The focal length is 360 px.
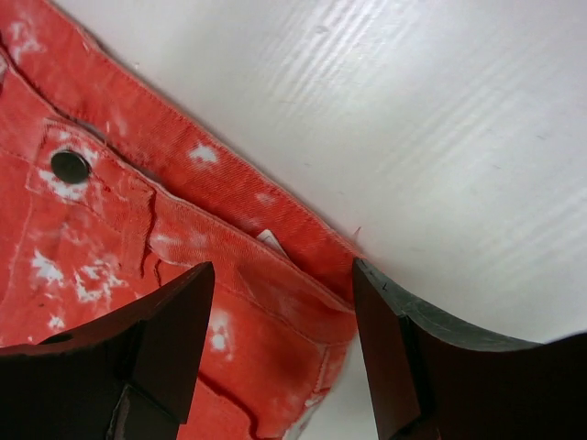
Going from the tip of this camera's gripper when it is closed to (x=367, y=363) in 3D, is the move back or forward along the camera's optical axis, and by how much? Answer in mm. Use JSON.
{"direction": "back", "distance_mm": 26}

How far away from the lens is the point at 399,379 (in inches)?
3.30

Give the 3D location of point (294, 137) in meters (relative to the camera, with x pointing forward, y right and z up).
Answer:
(0.164, 0.000, 0.038)

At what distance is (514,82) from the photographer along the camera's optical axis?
0.432 feet

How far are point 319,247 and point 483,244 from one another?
6.8 cm

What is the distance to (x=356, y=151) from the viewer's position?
0.156 meters

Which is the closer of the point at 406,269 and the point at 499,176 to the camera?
the point at 499,176

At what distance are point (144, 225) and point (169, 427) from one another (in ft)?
0.359

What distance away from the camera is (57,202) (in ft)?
0.653

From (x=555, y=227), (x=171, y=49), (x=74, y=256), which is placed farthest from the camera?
(x=74, y=256)

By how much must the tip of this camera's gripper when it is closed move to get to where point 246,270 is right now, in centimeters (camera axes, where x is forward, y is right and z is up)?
(2.3, -1.8, -0.4)

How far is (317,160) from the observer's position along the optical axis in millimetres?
163

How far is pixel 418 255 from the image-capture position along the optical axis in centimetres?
15.9

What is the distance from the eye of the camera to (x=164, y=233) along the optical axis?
0.594ft

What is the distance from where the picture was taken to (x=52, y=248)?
21.2cm

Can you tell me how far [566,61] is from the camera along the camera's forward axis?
0.125 m

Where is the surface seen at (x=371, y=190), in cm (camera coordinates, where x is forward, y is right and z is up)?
(15.9, 3.3, 1.4)

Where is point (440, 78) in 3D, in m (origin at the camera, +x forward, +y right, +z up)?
(0.139, 0.056, 0.056)

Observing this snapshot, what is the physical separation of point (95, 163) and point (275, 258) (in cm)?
10.6

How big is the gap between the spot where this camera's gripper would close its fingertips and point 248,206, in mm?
37

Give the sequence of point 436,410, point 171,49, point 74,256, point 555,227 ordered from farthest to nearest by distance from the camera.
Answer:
1. point 74,256
2. point 171,49
3. point 555,227
4. point 436,410

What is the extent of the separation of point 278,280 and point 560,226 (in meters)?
0.117

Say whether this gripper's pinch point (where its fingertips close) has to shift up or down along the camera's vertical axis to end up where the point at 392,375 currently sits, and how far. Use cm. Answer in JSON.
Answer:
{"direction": "down", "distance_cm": 1.9}

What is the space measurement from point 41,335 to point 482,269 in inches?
10.36

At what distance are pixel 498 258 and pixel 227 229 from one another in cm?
11.7

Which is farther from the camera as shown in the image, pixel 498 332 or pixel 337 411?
pixel 337 411

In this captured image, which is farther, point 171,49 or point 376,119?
point 171,49
